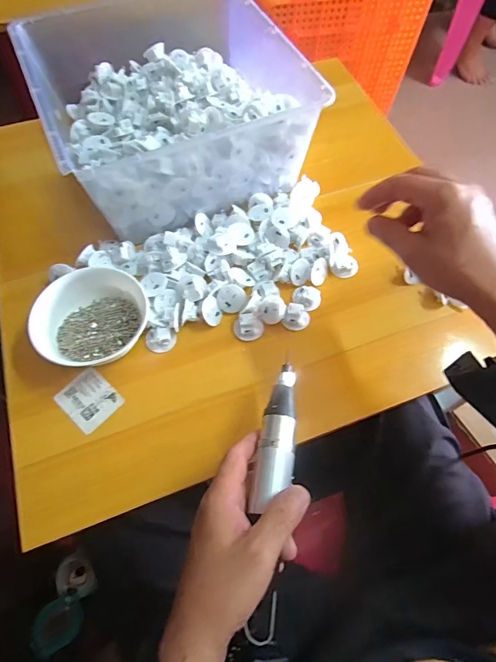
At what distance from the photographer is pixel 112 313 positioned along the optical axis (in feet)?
1.53

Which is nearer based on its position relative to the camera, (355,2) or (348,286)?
(348,286)

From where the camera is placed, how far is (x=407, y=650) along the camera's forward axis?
375 mm

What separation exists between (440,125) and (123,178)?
143.2cm

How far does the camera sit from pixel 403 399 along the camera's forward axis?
1.475ft

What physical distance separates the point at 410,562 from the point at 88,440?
0.36 meters

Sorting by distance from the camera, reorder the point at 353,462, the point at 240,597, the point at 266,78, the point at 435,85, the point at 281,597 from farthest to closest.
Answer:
the point at 435,85 > the point at 266,78 > the point at 353,462 > the point at 281,597 > the point at 240,597

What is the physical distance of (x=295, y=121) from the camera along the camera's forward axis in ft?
1.50

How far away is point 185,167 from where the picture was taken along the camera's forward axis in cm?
44.2

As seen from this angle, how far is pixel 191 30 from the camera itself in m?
0.59

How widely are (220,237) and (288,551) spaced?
33.1 centimetres

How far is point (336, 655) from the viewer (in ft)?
1.25

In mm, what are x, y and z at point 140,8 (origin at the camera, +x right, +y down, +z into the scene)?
(-148, -447, 556)

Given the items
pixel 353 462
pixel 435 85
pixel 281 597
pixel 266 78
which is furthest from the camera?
pixel 435 85

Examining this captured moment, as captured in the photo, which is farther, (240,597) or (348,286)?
(348,286)

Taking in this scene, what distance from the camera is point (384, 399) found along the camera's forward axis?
454 mm

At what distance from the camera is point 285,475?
0.35 m

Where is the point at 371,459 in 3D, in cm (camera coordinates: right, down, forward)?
(13.6, 14.1, 44.4)

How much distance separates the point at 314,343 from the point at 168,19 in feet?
1.67

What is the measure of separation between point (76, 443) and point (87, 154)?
1.056 feet

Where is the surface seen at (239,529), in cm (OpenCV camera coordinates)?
(-0.6, 14.4, 29.8)

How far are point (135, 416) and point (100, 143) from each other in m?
0.33

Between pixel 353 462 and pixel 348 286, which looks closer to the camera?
pixel 353 462
